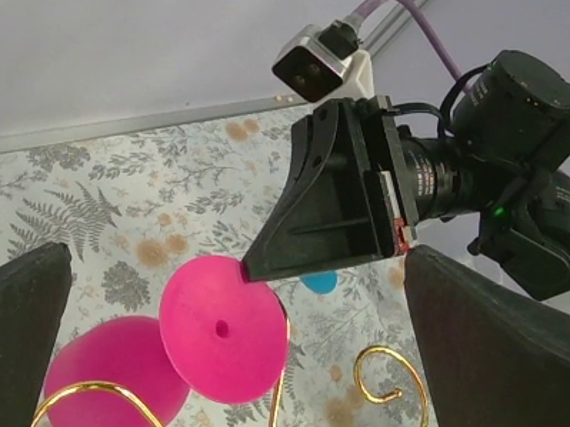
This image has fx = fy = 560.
the surface at [152, 404] or the surface at [509, 40] nearer to camera
The surface at [152, 404]
the surface at [405, 223] or the surface at [62, 279] nearer to camera
The surface at [62, 279]
the surface at [217, 302] or the surface at [330, 44] nearer to camera
The surface at [217, 302]
what depth is the surface at [103, 286] at
63.4 centimetres
